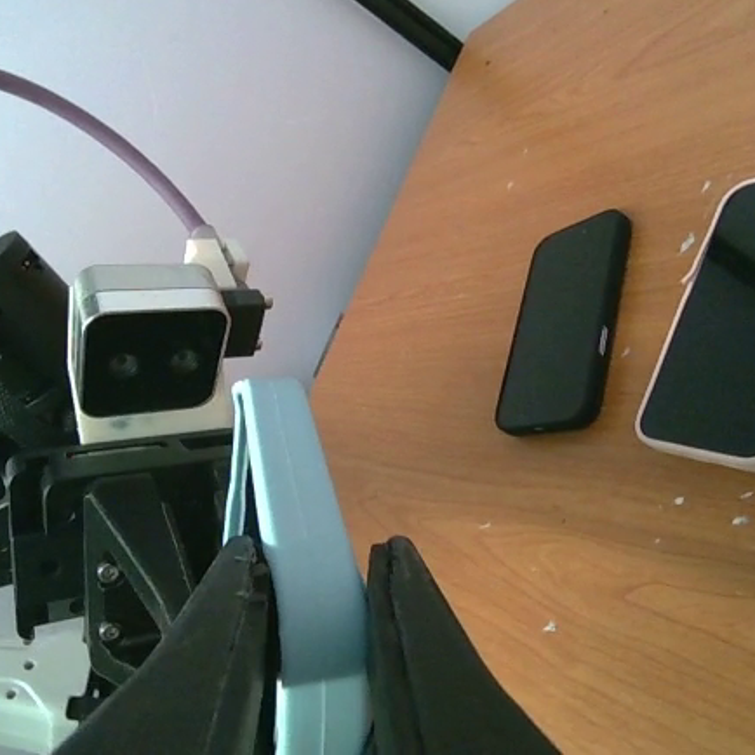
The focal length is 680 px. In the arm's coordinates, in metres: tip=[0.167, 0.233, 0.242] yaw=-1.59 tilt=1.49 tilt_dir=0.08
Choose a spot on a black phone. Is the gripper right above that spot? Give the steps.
Black phone: pixel (564, 324)
Where the gripper would land: right of the picture
Offset right in the picture ≈ -0.039 m
Offset up in the picture ≈ 0.291 m
Picture right, in the arm's axes = (cos(yaw), sin(yaw)) = (cos(-1.59), sin(-1.59)) = (-0.019, -1.000)
Picture up, in the arm's axes = (-sin(yaw), cos(yaw)) = (1.000, -0.019)
Move = offset right * picture right + offset up * picture up = -0.039 * (-0.019, -1.000) + 0.291 * (1.000, -0.019) = (0.292, 0.033) m
Target = tip + move = (0.167, 0.233) + (0.292, 0.033) = (0.459, 0.266) m
Length of the move = sqrt(0.292^2 + 0.033^2) = 0.294 m
Lined up (within 0.02 m)? 0.294 >= 0.02, so no
